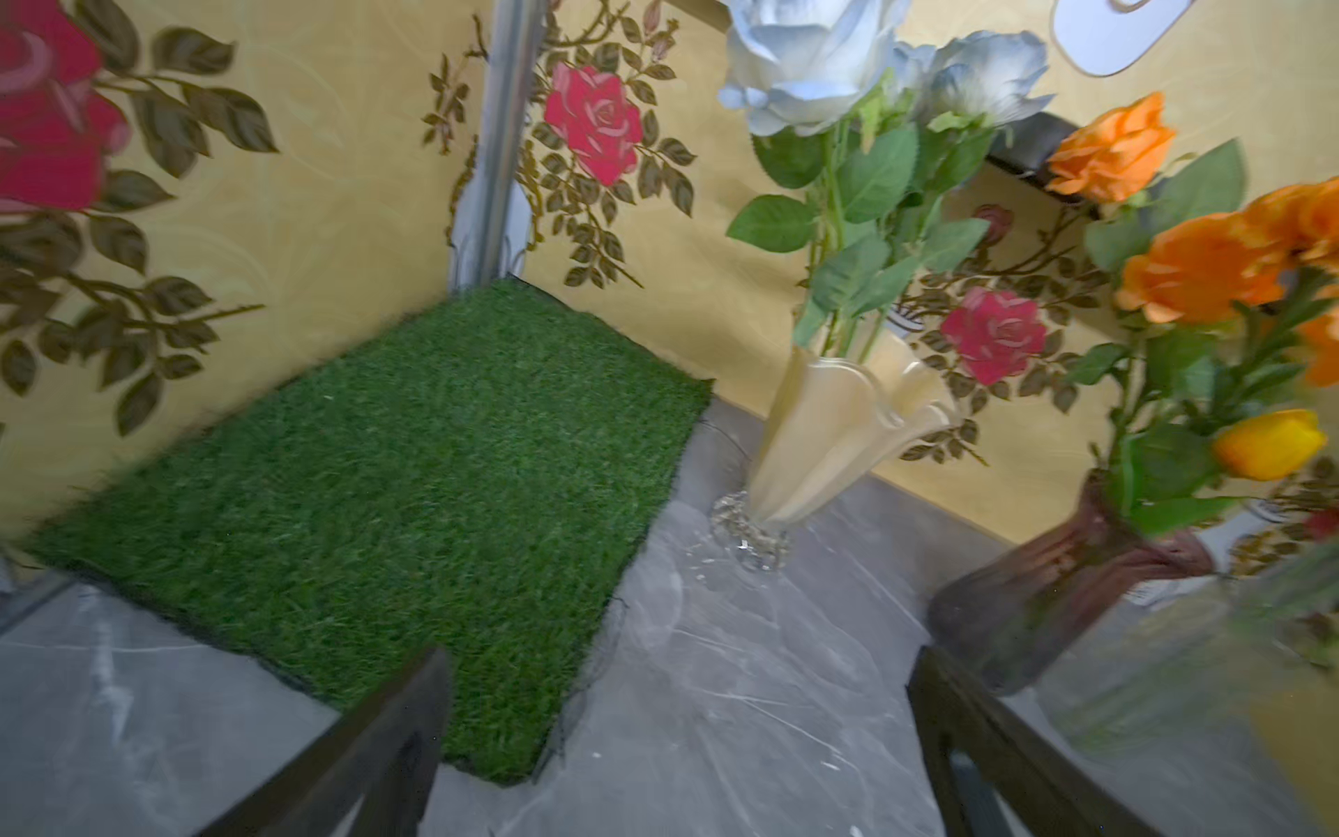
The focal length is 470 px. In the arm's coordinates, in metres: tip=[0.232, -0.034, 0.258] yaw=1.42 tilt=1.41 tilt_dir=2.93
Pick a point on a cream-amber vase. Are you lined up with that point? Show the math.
Cream-amber vase: at (853, 411)
Spot straight below the gripper: below the image
Gap right in the image ≈ 0.161 m
Gap up in the image ≈ 0.226 m
Image right, in the arm's axes = (cos(yaw), sin(yaw)) = (cos(1.42), sin(1.42)) = (0.150, 0.989)
Image up, in the arm's axes = (-sin(yaw), cos(yaw)) = (-0.989, 0.150)
Move = gap right · image right + gap up · image up = 0.161 · (0.150, 0.989) + 0.226 · (-0.989, 0.150) = (-0.199, 0.193) m
New position = tip + move = (0.232, -0.034) + (-0.199, 0.193) = (0.033, 0.159) m
Distance to move = √((-0.199)² + 0.193²) = 0.277 m
Lined up (within 0.02 m)? 0.277 ≥ 0.02, so no
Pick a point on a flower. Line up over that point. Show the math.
Flower: at (811, 50)
Spot straight below the gripper: below the image
Gap right in the image ≈ 0.015 m
Gap up in the image ≈ 0.168 m
Image right, in the arm's axes = (cos(yaw), sin(yaw)) = (cos(1.42), sin(1.42)) = (0.150, 0.989)
Image up, in the arm's axes = (-sin(yaw), cos(yaw)) = (-0.989, 0.150)
Move = gap right · image right + gap up · image up = 0.015 · (0.150, 0.989) + 0.168 · (-0.989, 0.150) = (-0.164, 0.040) m
New position = tip + move = (0.232, -0.034) + (-0.164, 0.040) = (0.068, 0.006) m
Distance to move = √((-0.164)² + 0.040²) = 0.169 m
Lined up to begin with (within 0.02 m)? 0.169 ≥ 0.02, so no
